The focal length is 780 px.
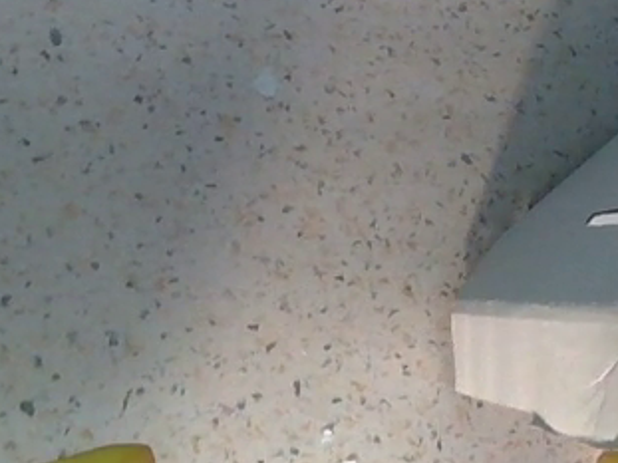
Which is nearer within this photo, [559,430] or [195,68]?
[559,430]

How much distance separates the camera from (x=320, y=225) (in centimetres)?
24.2

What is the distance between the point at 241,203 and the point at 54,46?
7.1 cm

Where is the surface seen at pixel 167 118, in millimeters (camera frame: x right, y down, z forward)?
(-42, -34, 235)

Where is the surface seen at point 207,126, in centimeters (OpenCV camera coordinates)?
(-3.1, -3.2, 23.8)

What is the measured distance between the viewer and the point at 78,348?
0.21 m

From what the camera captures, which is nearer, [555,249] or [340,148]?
[555,249]

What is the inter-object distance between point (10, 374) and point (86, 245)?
3.9cm

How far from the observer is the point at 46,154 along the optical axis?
222 millimetres

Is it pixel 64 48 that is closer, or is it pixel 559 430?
pixel 559 430

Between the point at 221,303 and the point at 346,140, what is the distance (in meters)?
0.07

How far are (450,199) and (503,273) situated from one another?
41 millimetres

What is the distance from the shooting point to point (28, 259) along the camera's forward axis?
0.21 m

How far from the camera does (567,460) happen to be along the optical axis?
251 mm

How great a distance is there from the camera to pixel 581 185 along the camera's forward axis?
0.809 ft

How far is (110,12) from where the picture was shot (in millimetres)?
237

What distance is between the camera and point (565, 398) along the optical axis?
182mm

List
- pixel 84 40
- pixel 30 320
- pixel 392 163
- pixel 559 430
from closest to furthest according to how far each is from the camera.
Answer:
pixel 559 430 < pixel 30 320 < pixel 84 40 < pixel 392 163

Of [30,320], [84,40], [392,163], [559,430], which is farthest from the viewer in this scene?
[392,163]

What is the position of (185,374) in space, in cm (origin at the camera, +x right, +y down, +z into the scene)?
(-3.4, 4.0, 22.1)

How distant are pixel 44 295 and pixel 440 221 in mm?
123

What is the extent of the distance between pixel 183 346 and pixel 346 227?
0.204ft

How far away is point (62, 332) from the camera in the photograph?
0.702 ft
